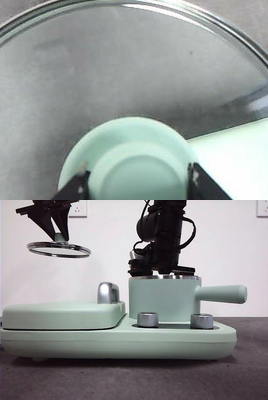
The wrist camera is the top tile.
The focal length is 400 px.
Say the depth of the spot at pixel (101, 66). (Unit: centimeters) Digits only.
38.1
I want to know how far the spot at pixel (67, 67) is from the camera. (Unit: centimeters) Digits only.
37.9
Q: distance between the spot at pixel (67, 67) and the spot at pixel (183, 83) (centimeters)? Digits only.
11.2
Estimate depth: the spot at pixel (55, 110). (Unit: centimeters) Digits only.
37.0
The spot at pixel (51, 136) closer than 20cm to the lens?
No
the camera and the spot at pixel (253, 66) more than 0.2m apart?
No
